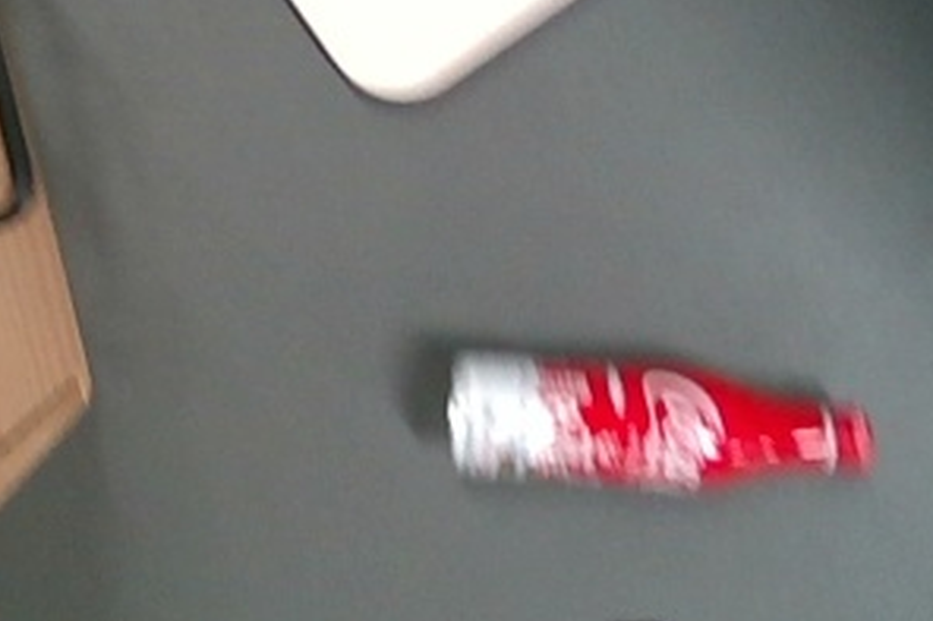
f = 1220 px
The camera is 57.0 cm above the table.
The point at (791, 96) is 0.0 cm above the table.
